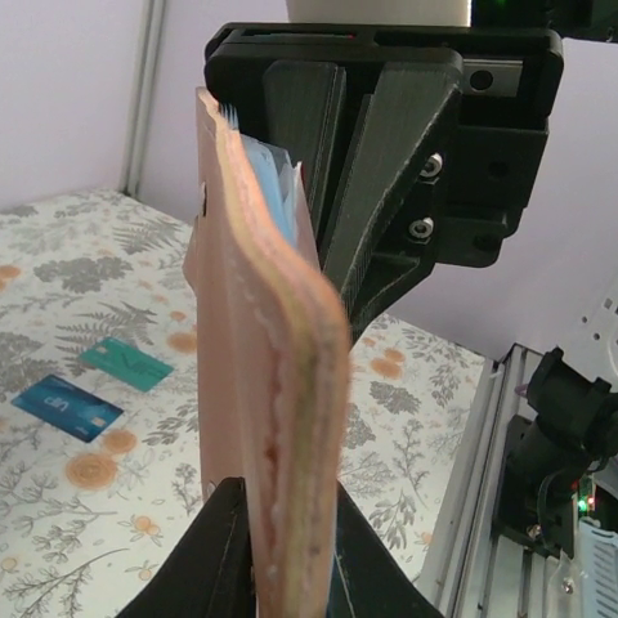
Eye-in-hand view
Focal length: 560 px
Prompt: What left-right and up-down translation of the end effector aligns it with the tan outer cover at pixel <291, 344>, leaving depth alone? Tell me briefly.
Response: Go 0.0 cm to the right and 4.3 cm up.

